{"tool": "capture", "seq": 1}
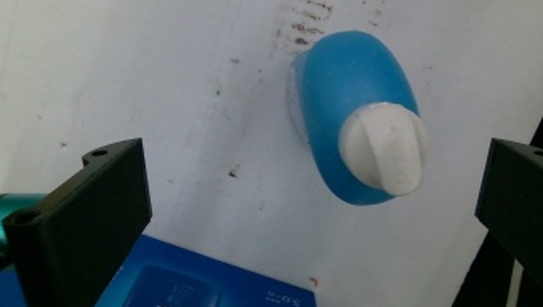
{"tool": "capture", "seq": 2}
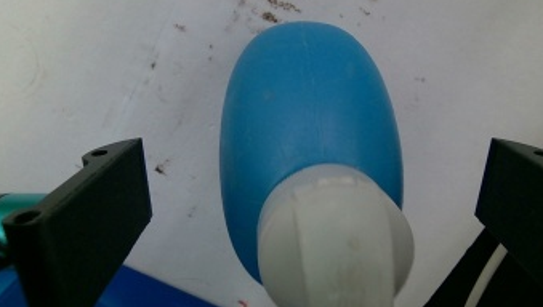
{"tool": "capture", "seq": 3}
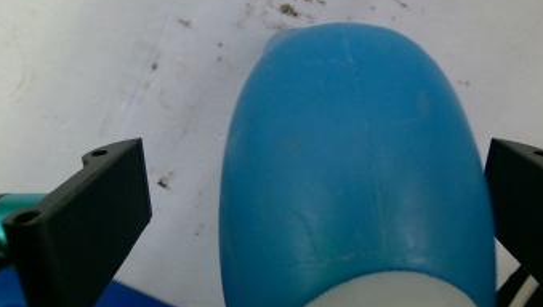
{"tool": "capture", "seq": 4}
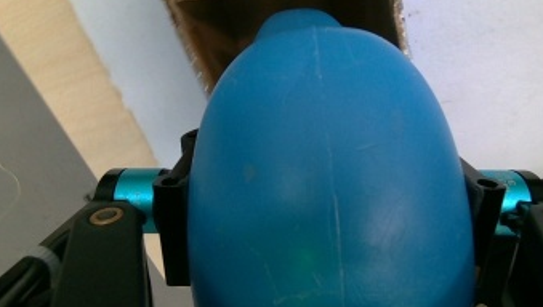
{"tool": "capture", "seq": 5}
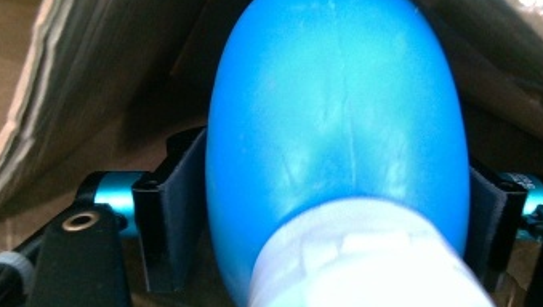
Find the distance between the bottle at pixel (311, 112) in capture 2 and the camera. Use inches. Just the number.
3.3
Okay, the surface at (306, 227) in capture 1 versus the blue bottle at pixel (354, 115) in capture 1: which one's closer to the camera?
blue bottle at pixel (354, 115) in capture 1
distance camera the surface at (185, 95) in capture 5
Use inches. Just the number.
8.0
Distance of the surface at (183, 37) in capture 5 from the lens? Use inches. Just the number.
7.6
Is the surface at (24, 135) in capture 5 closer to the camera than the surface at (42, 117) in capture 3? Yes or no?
yes
